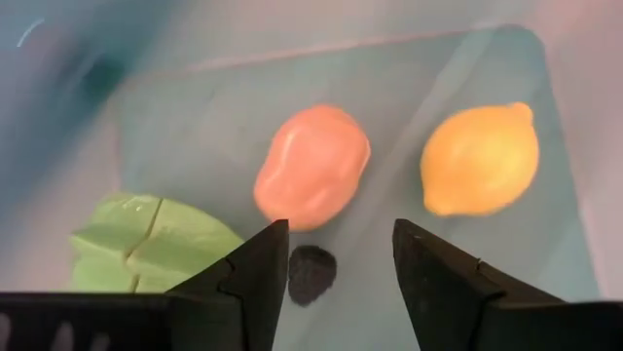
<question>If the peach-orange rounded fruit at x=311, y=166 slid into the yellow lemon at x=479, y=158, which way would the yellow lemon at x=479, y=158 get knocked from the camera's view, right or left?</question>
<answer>right</answer>
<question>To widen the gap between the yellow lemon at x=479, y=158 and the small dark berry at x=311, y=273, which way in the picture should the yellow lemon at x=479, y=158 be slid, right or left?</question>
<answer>right</answer>
